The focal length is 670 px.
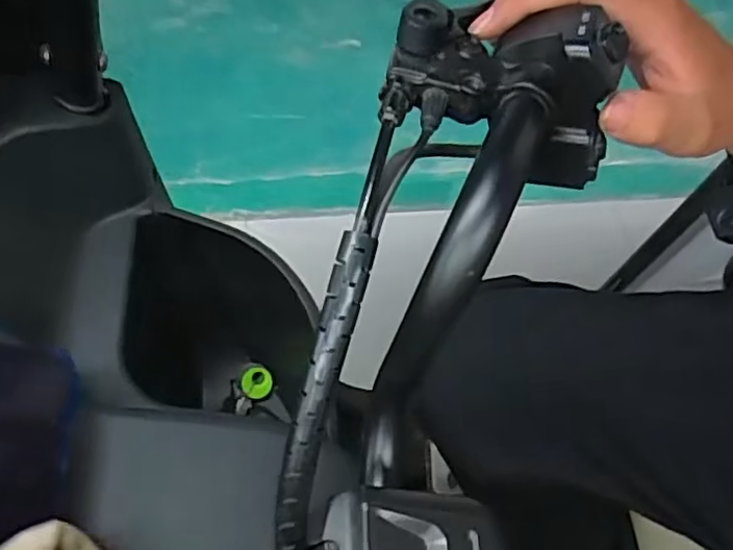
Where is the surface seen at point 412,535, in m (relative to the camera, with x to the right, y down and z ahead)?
(0.020, 0.114, 0.292)

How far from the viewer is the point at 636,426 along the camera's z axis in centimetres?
48.1

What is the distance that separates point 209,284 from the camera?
615 millimetres

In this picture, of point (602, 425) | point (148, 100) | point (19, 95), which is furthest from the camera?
point (148, 100)

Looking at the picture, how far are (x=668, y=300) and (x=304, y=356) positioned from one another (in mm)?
339

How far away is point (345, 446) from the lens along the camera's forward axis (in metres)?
0.41

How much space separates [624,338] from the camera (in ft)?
1.60

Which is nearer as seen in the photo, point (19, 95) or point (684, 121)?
point (684, 121)

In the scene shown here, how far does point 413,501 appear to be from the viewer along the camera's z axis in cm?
29.9

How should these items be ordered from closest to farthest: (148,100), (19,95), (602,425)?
(19,95) < (602,425) < (148,100)

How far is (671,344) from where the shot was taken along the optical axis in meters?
0.48

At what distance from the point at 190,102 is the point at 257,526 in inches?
52.38

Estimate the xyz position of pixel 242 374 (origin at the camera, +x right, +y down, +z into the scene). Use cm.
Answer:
(-11.7, 9.4, 64.2)

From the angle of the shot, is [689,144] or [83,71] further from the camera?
[83,71]

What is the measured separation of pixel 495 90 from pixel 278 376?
44.5 centimetres

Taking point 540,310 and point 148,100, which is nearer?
point 540,310

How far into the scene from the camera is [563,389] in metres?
0.49

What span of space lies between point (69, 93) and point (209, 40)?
130.7cm

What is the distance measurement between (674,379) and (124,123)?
0.43 metres

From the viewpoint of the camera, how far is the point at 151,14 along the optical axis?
5.364 feet

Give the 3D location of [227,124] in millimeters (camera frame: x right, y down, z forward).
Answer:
(-322, -350, 1575)

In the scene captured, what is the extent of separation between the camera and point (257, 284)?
0.63 meters

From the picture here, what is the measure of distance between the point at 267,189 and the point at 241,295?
2.857 feet
